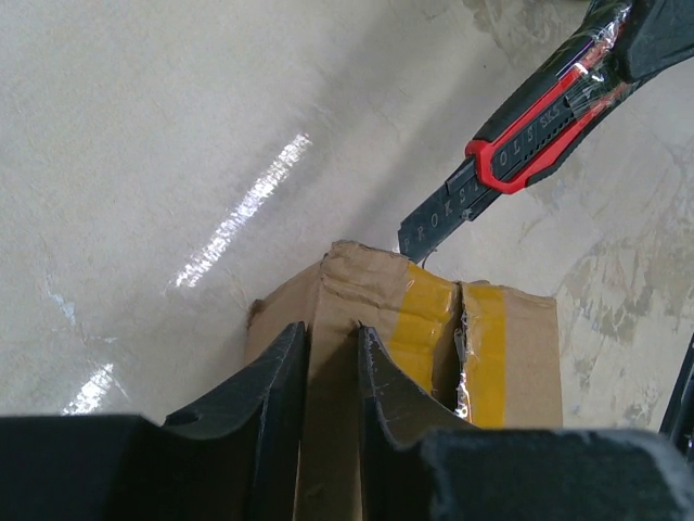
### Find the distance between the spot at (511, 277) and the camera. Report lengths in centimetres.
approximately 35.1 cm

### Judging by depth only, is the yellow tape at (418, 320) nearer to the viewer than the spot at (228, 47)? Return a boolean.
true

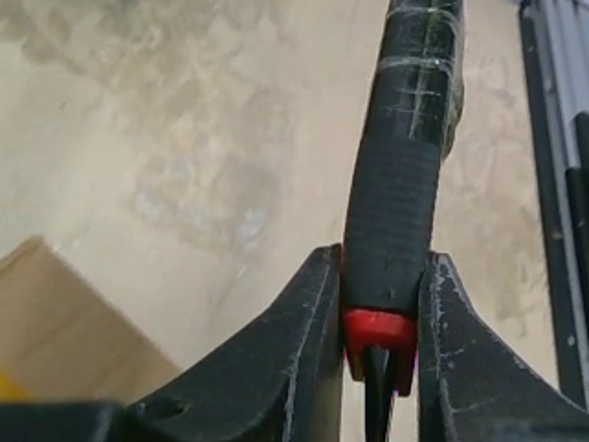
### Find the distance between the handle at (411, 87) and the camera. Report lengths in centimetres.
approximately 14.5 cm

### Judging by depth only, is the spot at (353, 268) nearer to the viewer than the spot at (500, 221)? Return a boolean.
true

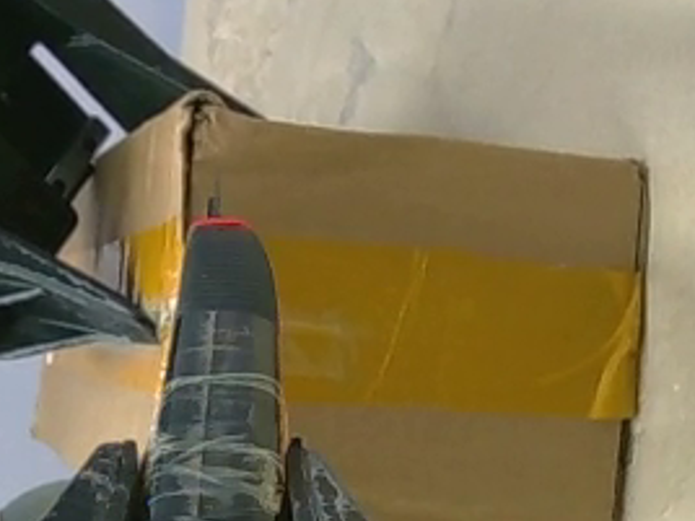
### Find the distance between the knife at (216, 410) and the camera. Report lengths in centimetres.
approximately 13.1 cm

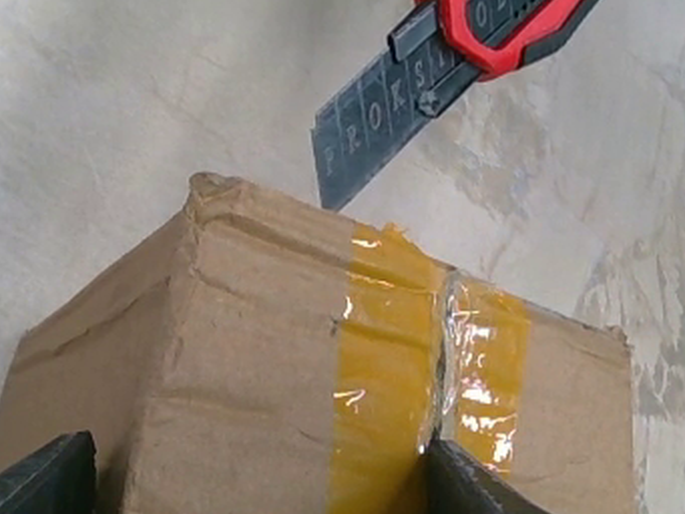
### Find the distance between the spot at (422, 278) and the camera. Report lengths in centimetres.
approximately 15.3 cm

